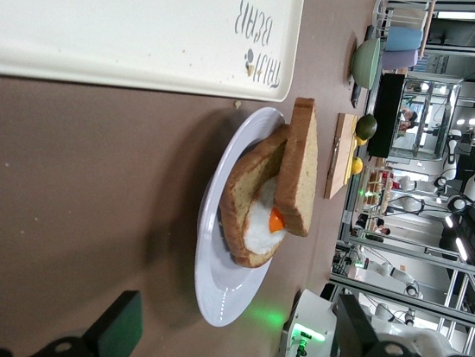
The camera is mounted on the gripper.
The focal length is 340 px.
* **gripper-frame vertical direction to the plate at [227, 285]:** down
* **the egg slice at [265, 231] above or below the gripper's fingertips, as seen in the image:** above
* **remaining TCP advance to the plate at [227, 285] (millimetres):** 173
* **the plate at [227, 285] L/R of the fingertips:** left
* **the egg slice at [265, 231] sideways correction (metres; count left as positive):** -0.014
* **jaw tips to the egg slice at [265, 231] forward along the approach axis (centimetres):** 18.3
